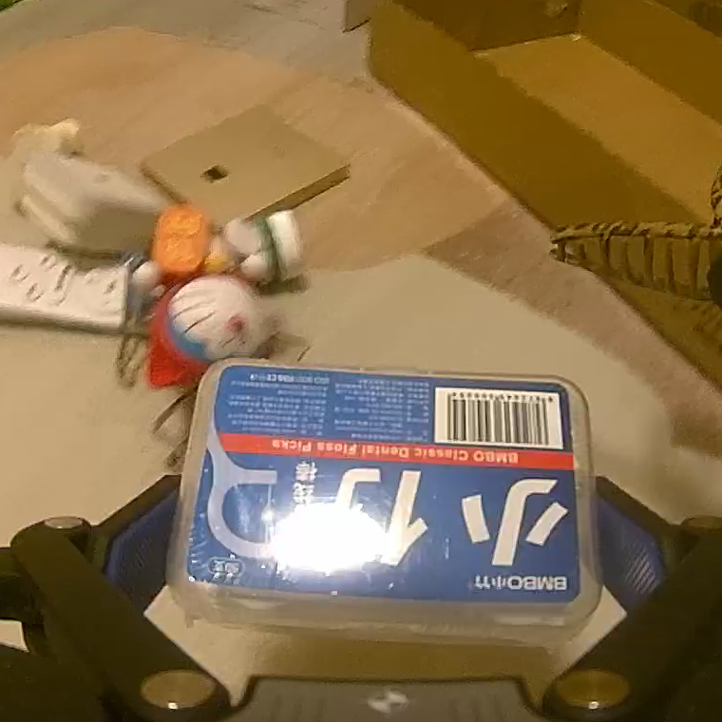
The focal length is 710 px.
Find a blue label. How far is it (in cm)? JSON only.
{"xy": [388, 483], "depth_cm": 12.9}
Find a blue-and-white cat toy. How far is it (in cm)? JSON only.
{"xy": [217, 316], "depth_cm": 24.2}
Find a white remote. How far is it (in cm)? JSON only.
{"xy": [27, 283], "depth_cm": 30.1}
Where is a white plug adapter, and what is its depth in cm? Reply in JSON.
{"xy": [84, 198], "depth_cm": 29.0}
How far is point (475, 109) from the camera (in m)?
0.396
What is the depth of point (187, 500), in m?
0.126
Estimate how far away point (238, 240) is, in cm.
27.2
